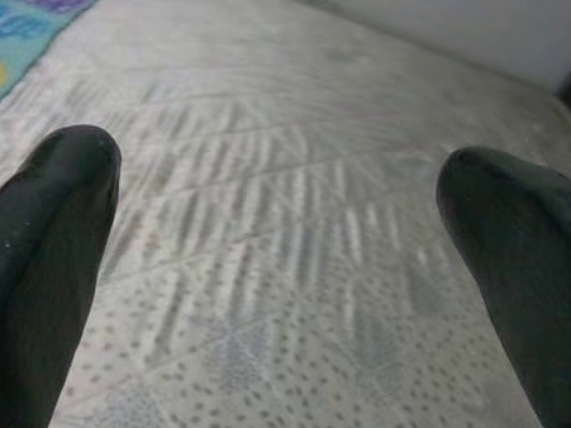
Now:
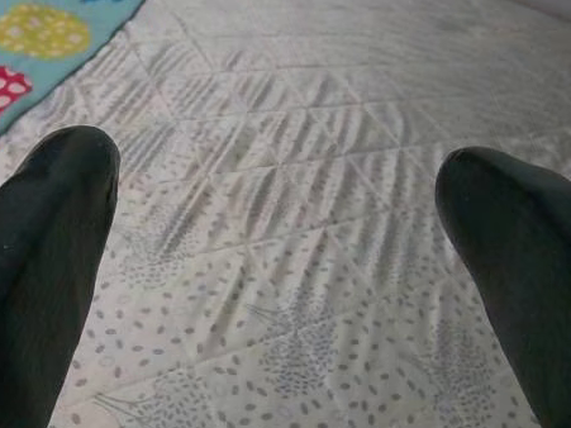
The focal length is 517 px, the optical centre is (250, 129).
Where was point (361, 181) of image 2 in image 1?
[276, 197]
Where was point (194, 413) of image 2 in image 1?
[147, 418]
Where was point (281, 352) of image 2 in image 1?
[221, 354]
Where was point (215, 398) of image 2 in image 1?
[166, 402]
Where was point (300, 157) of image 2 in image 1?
[220, 179]
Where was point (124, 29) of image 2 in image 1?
[37, 65]
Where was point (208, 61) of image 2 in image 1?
[124, 94]
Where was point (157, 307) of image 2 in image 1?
[101, 326]
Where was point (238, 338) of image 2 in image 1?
[181, 346]
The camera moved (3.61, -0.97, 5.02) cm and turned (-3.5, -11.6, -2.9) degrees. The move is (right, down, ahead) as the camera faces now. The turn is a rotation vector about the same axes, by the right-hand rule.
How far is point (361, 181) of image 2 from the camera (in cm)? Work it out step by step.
Match in image 1: (276, 197)
Lens distortion: small
With the camera's turn undone = (276, 197) rotated by (3.5, 11.6, 2.9) degrees = (380, 171)
Shift in x = 380 - 361 = 19 px
Pixels from centre = 380 - 250 = 130 px
Depth = (focal length × move right - pixels from centre × move ahead) / shift = (517 × 3.61 - 130 × 5.02) / 19 = (1866.37 - 652.6) / 19 = 1213.77 / 19 = 63.9 cm
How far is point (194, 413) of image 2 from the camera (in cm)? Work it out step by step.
Match in image 1: (147, 418)
Lens distortion: small
With the camera's turn undone = (147, 418) rotated by (3.5, 11.6, 2.9) degrees = (242, 370)
Shift in x = 242 - 194 = 48 px
Pixels from centre = 242 - 250 = -8 px
Depth = (focal length × move right - pixels from centre × move ahead) / shift = (517 × 3.61 - (-8) × 5.02) / 48 = (1866.37 - (-40.16)) / 48 = 1906.53 / 48 = 39.7 cm
